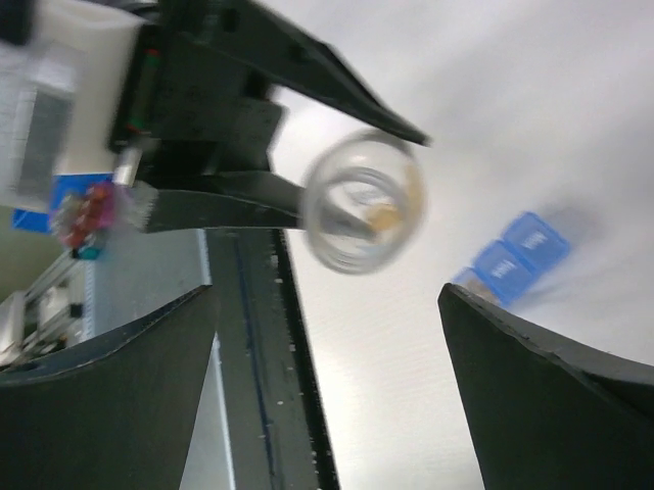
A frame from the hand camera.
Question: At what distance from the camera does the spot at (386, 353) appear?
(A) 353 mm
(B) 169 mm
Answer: A

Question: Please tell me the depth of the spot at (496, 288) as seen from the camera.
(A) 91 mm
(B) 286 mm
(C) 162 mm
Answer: B

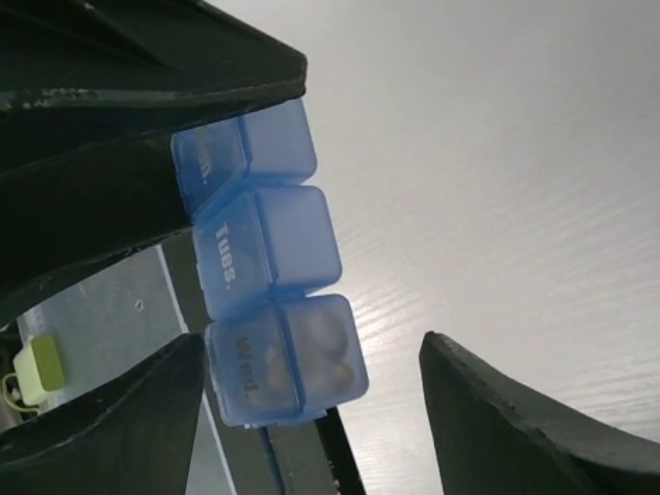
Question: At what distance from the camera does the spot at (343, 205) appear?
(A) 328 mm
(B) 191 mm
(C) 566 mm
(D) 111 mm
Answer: A

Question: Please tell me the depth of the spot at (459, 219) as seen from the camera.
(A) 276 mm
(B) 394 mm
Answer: A

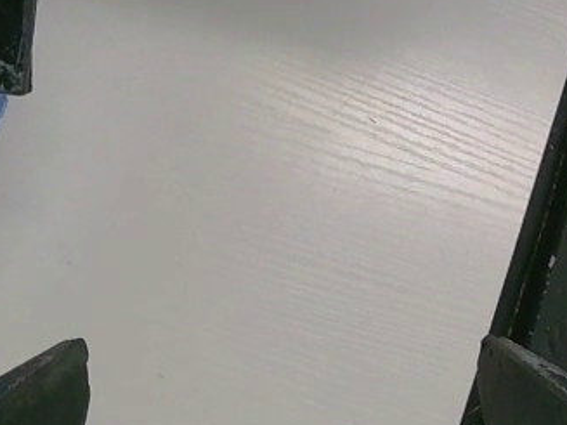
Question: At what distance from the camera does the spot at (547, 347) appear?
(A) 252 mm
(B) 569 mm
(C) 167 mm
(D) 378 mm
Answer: D

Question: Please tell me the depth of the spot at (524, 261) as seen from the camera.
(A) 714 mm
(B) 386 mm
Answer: B

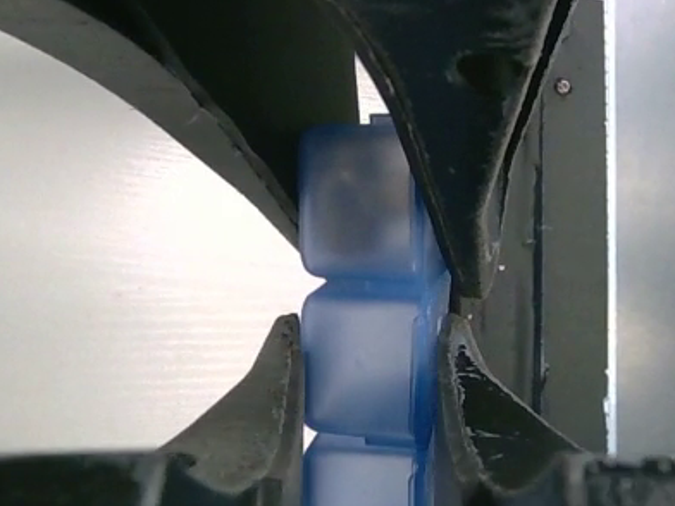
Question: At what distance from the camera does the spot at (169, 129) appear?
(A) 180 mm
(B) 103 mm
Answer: B

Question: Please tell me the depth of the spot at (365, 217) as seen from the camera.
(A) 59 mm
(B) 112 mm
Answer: B

